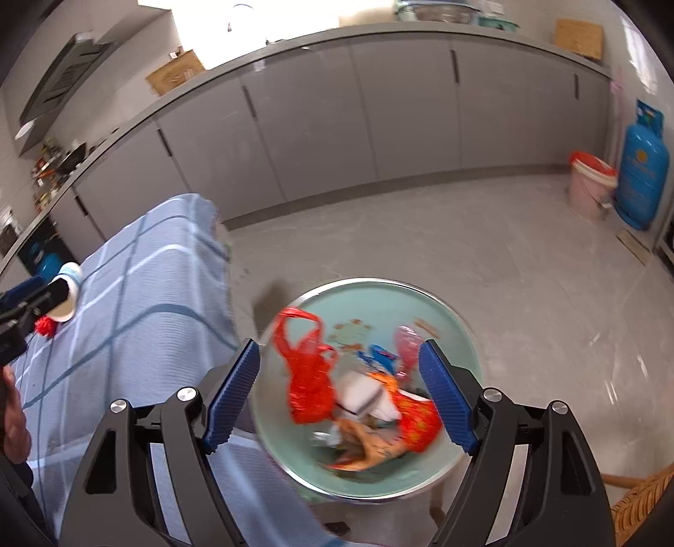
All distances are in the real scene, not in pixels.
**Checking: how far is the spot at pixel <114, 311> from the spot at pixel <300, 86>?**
~37.3 in

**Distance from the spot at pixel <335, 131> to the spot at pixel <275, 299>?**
~27.0 in

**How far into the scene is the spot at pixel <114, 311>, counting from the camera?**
~7.6 in

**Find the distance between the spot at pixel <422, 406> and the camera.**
~10.6 in

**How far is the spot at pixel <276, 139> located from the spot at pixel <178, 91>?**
~19.2 in

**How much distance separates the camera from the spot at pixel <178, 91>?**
~27.2 in

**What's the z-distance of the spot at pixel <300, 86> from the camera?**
~30.3 in

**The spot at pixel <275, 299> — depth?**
~33.7 in

